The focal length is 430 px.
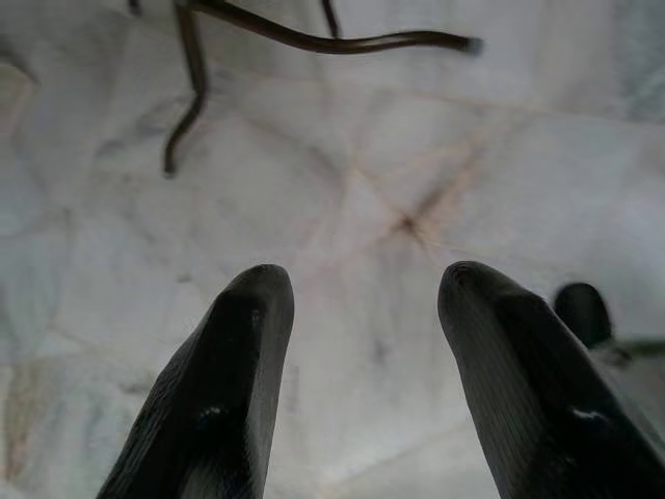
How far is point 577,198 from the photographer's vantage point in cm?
63.4

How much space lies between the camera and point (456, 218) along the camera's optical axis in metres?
0.692

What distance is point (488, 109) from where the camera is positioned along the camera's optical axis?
27.48 inches

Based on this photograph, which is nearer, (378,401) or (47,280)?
(378,401)

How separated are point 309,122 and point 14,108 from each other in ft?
2.721

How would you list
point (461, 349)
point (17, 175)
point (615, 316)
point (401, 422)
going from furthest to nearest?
point (17, 175), point (401, 422), point (615, 316), point (461, 349)

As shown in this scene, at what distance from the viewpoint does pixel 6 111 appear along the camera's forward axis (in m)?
1.093

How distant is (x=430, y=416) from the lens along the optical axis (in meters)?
0.675

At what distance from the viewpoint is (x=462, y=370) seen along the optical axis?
9.1 centimetres

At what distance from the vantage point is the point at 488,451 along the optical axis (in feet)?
0.249

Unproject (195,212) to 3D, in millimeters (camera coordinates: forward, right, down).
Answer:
(880, -292, -78)

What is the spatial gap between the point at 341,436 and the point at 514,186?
50.2 centimetres

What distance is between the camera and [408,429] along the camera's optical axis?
0.685m

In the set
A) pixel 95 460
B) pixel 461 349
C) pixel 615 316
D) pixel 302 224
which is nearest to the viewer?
pixel 461 349

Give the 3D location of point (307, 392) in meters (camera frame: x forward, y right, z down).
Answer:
(0.750, -0.051, 0.252)

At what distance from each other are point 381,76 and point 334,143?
0.152m

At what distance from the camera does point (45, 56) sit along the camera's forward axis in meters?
1.069

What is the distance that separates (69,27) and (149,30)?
0.264 meters

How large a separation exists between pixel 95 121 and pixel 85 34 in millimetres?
228

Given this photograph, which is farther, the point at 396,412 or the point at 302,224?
the point at 302,224

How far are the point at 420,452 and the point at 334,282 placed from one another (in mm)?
310

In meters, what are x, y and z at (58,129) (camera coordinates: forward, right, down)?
(1.029, -0.678, -0.296)

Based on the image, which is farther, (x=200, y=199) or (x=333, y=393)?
(x=200, y=199)
